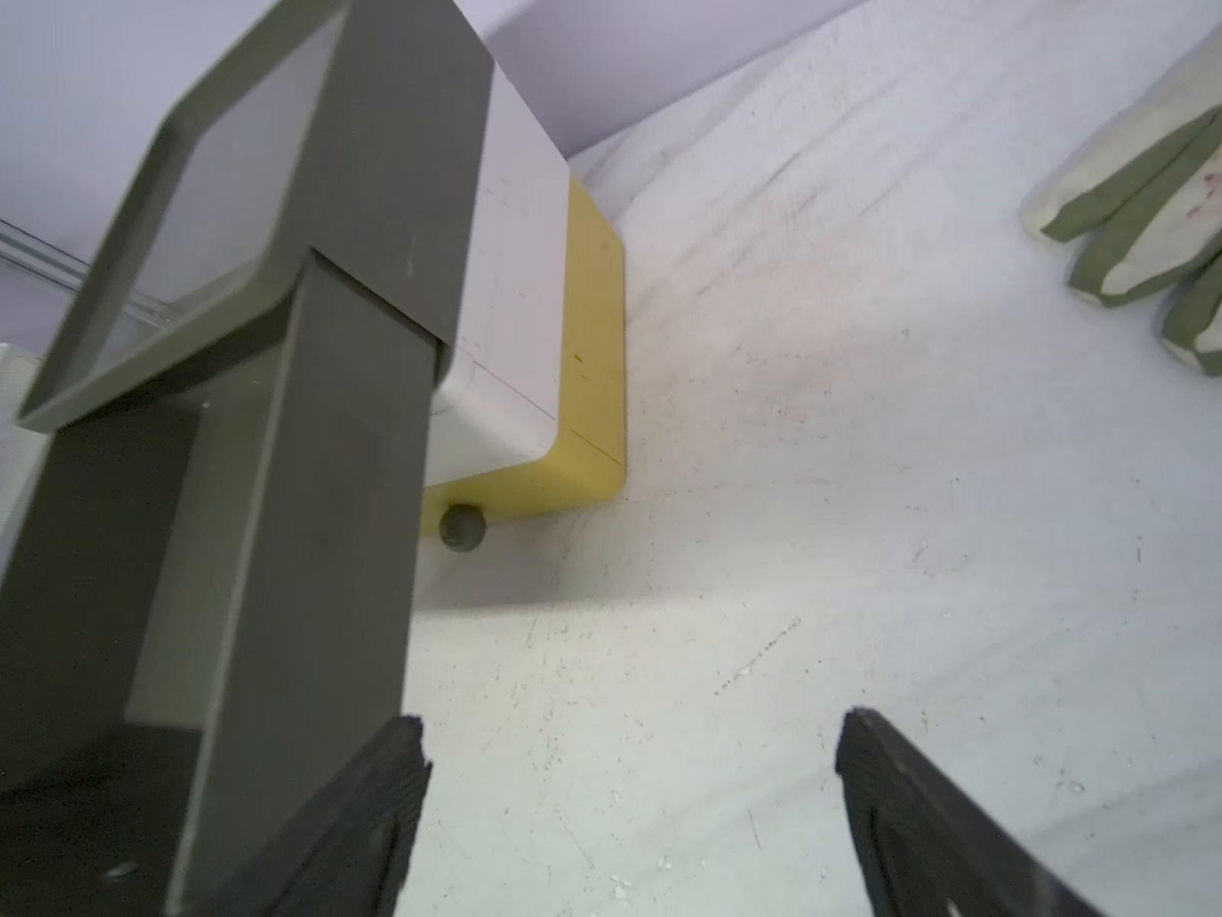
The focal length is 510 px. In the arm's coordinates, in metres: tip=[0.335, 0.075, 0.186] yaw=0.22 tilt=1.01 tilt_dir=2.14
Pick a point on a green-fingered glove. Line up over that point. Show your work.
Green-fingered glove: at (1218, 186)
Where the gripper would land: (817, 730)
Offset right in the image ≈ 0.198 m
Offset up in the image ≈ 0.194 m
Image right, in the arm's axes = (cos(yaw), sin(yaw)) = (cos(0.22), sin(0.22)) = (0.976, 0.218)
Image up, in the arm's axes = (-sin(yaw), cos(yaw)) = (-0.218, 0.976)
Move = offset right × image right + offset up × image up = 0.198 × (0.976, 0.218) + 0.194 × (-0.218, 0.976) = (0.151, 0.233) m
Target = tip + move = (0.335, 0.075) + (0.151, 0.233) = (0.486, 0.308) m
Length of the move = √(0.151² + 0.233²) = 0.278 m
Lined up before moving (within 0.02 m)? 0.278 ≥ 0.02, so no
